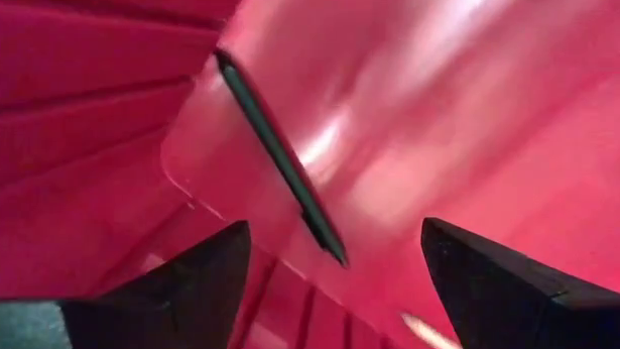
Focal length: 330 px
> is the point at [159, 51] more distant from the lens than the point at [576, 19]
[A] Yes
[B] No
[B]
> Which sits further from the lens, the point at [247, 306] or the point at [156, 277]?
[A] the point at [156, 277]
[B] the point at [247, 306]
[B]
> I'm wondering how far the point at [156, 277] is from the point at [418, 131].
[A] 34.5 cm
[B] 16.2 cm
[B]
